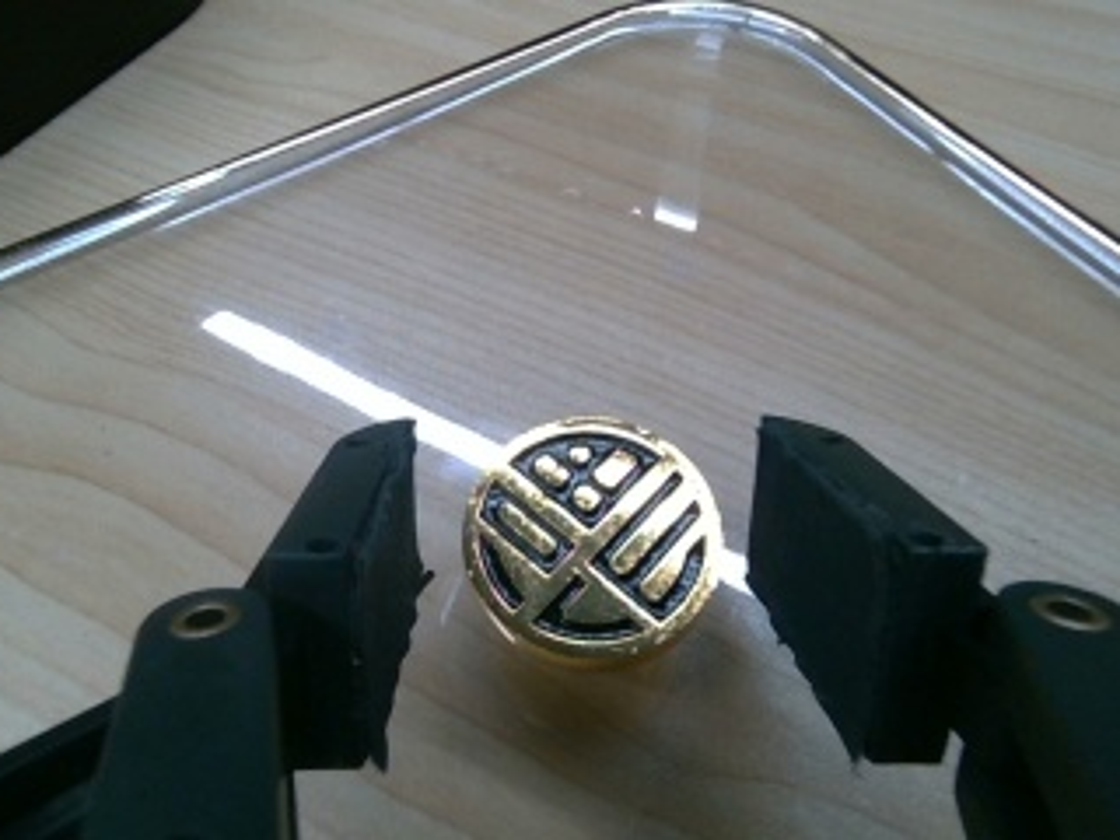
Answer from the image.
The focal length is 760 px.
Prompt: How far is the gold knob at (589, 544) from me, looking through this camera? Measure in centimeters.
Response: Maybe 9.3 cm.

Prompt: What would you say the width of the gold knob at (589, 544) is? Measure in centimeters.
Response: The gold knob at (589, 544): about 2.8 cm.

